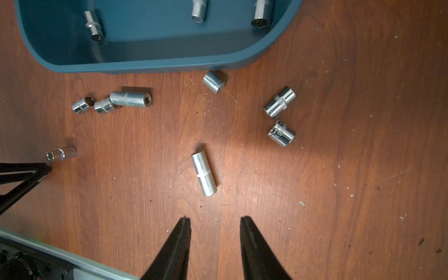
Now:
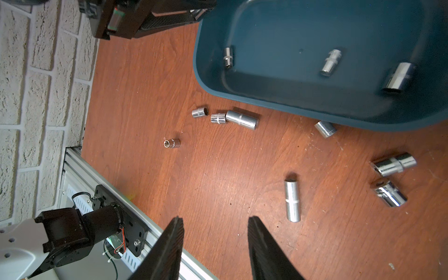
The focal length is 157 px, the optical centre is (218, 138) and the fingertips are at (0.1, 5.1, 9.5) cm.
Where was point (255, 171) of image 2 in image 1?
[164, 155]
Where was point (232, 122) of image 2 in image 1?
[123, 105]
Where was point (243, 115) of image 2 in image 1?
[129, 93]
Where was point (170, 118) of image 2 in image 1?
[54, 122]
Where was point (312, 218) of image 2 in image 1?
[229, 185]
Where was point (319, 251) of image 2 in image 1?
[243, 215]
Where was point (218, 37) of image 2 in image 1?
[69, 0]
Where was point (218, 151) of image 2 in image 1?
[120, 144]
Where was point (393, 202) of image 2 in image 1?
[285, 140]
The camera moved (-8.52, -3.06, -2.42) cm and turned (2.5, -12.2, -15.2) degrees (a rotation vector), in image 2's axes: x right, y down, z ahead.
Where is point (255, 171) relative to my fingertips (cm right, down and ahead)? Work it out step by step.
In image 1: (164, 155)
Lens distortion: small
With the camera's turn undone = (164, 155) rotated by (-2.5, 12.2, 15.2) degrees = (196, 151)
Disparity in x = 196 - 255 = -59 px
Pixels from centre = 196 - 218 = -22 px
Depth = (focal length × move right - pixels from centre × move ahead) / disparity = (157 × (-8.52) - (-22) × (-2.42)) / (-59) = (-1337.64 - 53.24) / (-59) = -1390.88 / (-59) = 23.6 cm
Right of the camera ≈ 5.6 cm
Down from the camera ≈ 4.6 cm
From the fingertips = (right, down, depth) - fingertips = (5.6, 4.6, 23.6) - (0.1, 5.1, 9.5) = (5.5, -0.5, 14.1) cm
Between the fingers? no
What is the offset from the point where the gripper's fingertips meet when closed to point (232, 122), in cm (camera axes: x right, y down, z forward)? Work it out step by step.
In image 1: (123, 105)
Lens distortion: small
With the camera's turn undone = (123, 105) rotated by (-2.5, 12.2, 15.2) degrees = (174, 97)
Disparity in x = 174 - 232 = -58 px
Pixels from centre = 174 - 218 = -44 px
Depth = (focal length × move right - pixels from centre × move ahead) / disparity = (157 × (-8.52) - (-44) × (-2.42)) / (-58) = (-1337.64 - 106.48) / (-58) = -1444.12 / (-58) = 24.9 cm
Right of the camera ≈ 2.2 cm
Down from the camera ≈ -2.4 cm
From the fingertips = (right, down, depth) - fingertips = (2.2, -2.4, 24.9) - (0.1, 5.1, 9.5) = (2.1, -7.5, 15.4) cm
Between the fingers? no
